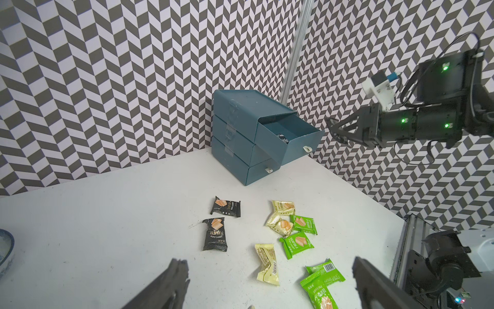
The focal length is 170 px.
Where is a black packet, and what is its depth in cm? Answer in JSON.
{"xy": [215, 241], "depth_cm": 39.4}
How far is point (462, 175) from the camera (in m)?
0.552
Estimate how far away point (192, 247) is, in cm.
38.8
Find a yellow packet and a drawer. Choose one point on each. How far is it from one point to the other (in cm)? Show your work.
Yellow packet: at (283, 207), depth ≈ 52.9 cm
Drawer: at (247, 151), depth ≈ 51.6 cm
Offset across the image ≈ 19.2 cm
Depth offset = 52.9 − 51.6 = 1.3 cm
Distance = √(offset across the image² + depth offset²) = √(19.2² + 1.3²) = 19.2 cm
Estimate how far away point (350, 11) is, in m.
0.643
